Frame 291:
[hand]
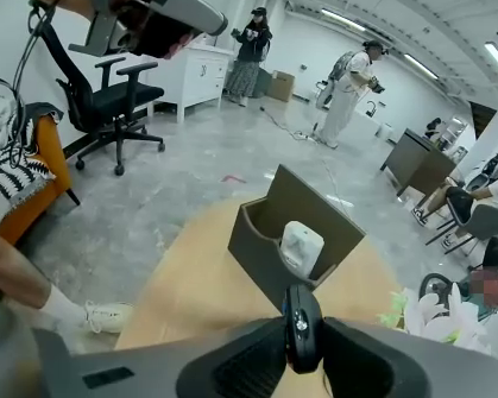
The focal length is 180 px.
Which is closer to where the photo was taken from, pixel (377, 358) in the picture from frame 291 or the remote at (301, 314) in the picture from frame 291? pixel (377, 358) in the picture from frame 291
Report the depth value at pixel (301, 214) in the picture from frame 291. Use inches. 9.7 in
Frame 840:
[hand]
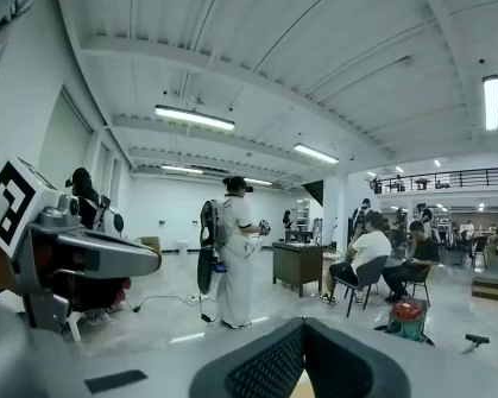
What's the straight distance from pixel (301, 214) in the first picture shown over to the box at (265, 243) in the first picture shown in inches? 2.6 in
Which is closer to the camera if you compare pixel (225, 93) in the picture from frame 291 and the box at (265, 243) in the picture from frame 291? the box at (265, 243) in the picture from frame 291
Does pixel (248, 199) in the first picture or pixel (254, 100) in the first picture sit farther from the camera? pixel (254, 100) in the first picture
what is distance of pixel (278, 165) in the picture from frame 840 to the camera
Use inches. 214.9 in
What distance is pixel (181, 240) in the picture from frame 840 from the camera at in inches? 241.5 in
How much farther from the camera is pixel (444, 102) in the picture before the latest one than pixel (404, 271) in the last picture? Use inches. 68.0 in
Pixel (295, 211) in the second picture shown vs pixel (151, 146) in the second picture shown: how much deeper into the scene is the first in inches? 46.5 in
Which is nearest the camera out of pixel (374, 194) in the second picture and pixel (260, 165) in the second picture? pixel (374, 194) in the second picture
